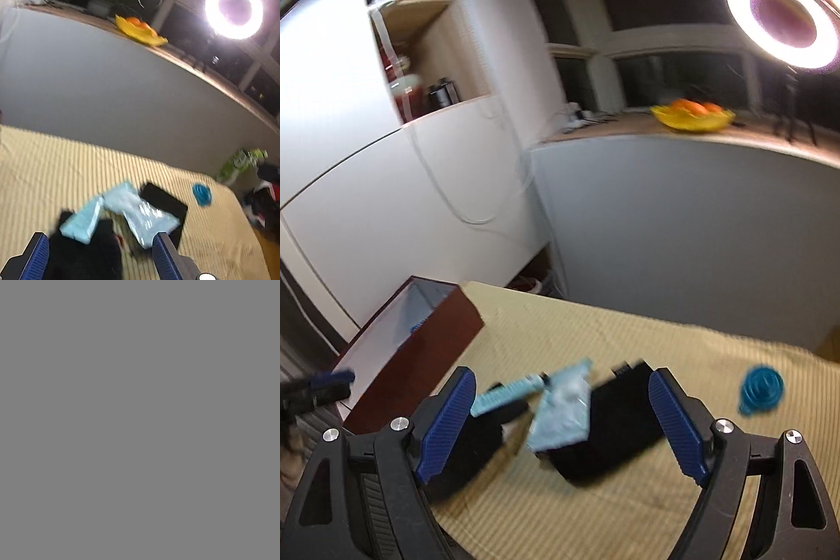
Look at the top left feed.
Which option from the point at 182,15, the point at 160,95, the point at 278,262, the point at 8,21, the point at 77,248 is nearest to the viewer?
the point at 77,248

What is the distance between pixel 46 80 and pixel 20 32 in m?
0.190

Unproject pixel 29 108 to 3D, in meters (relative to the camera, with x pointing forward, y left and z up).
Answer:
(0.708, 0.382, 0.125)

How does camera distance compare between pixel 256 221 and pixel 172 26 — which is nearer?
pixel 256 221

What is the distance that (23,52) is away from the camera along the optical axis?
59.2 cm

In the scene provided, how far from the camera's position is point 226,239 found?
1.424ft

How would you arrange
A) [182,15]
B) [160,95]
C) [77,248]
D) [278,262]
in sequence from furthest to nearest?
[182,15], [278,262], [160,95], [77,248]

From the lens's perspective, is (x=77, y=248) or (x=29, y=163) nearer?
(x=77, y=248)

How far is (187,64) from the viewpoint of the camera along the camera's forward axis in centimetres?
81.3

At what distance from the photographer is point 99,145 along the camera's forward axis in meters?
0.867

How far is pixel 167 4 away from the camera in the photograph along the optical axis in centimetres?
121.8

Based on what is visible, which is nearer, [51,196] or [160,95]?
[51,196]

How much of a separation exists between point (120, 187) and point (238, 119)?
0.747 metres

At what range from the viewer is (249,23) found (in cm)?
75.0

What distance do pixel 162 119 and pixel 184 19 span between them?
2.902 feet

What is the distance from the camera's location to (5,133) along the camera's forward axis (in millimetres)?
365

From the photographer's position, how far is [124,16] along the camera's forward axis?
1178 mm

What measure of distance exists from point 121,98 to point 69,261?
0.616m

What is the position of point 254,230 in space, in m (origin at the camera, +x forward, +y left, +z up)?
(0.987, -0.630, -0.435)

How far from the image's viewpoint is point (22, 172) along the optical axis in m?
0.318

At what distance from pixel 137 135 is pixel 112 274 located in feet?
2.229

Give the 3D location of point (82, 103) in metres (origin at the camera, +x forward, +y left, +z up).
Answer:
(0.747, 0.194, 0.132)

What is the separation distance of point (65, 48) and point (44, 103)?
0.699 feet
